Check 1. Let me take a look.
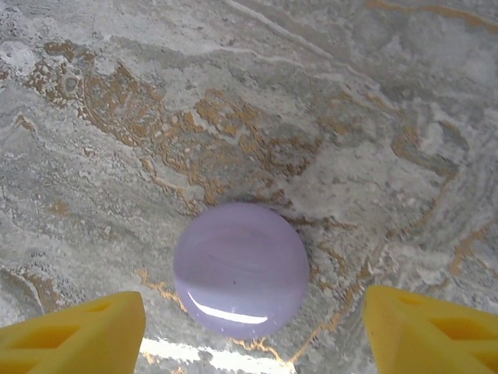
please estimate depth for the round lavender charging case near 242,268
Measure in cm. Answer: 10.7 cm
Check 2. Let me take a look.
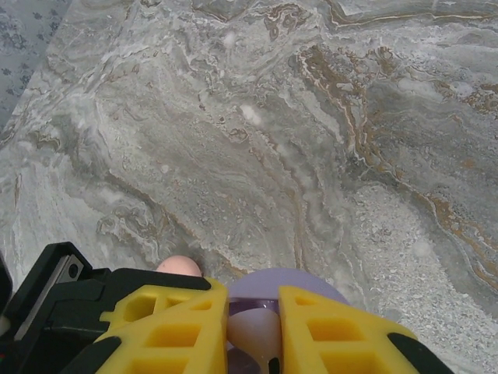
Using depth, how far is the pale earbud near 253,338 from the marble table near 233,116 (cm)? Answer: 26.9 cm
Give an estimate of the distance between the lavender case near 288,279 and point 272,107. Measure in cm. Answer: 23.8 cm
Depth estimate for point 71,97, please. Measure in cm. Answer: 45.4 cm
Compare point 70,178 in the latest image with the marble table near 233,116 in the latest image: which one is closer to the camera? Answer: The marble table near 233,116 in the latest image
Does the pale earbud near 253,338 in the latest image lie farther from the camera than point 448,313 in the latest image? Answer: Nope
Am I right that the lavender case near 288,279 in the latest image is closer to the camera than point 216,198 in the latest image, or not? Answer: Yep
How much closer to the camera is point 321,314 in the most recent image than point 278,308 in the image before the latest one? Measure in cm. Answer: 3.5 cm
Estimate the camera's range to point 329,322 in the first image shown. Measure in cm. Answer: 12.1 cm
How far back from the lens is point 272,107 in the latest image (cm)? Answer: 31.3 cm
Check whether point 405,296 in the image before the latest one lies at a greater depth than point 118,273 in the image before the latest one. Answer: Nope
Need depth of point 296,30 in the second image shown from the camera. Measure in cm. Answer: 32.8 cm
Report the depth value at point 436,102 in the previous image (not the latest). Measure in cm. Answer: 10.7 cm
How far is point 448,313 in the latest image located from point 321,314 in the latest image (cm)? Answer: 19.3 cm
